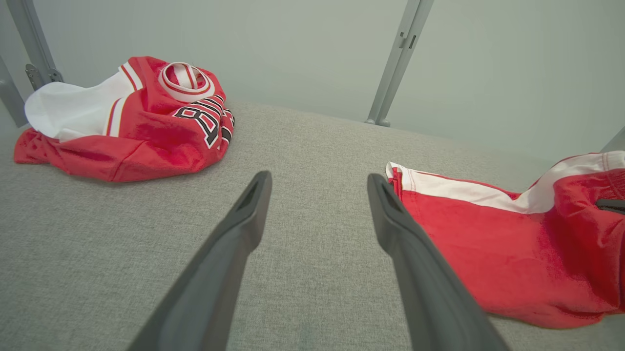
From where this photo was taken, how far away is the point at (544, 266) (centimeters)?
Roughly 21.2 cm.

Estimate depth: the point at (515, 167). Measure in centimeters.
40.8 cm from the camera.

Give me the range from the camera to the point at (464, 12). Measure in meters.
It's 0.588 m away.

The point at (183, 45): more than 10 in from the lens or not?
yep

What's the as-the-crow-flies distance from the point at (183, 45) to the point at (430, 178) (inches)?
I get 26.2 in.

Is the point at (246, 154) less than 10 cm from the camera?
nope

